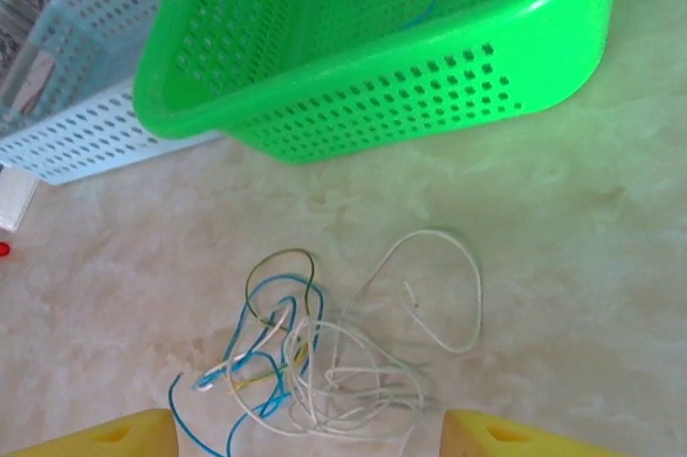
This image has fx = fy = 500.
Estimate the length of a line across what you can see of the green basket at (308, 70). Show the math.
True span ~ 24.2 cm
Opposite edges: (146, 47), (603, 47)
Span in the image = 603 - 146 = 457 px
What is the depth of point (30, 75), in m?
0.527
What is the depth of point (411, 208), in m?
0.263
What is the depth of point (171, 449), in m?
0.090
